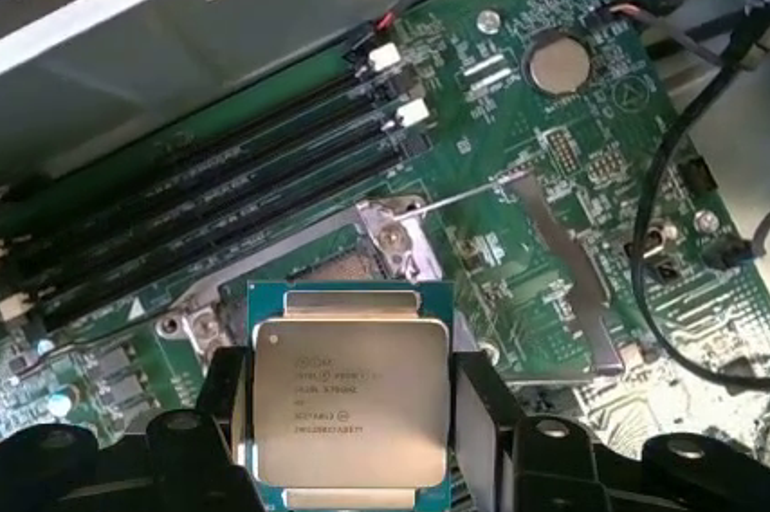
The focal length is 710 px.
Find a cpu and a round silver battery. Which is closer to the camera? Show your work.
Cpu: pixel (347, 390), depth ≈ 13.8 cm
Round silver battery: pixel (556, 65), depth ≈ 24.3 cm
Depths: 13.8 < 24.3
Closer: cpu
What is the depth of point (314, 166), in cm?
24.7
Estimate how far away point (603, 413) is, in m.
0.24
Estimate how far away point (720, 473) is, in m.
0.09
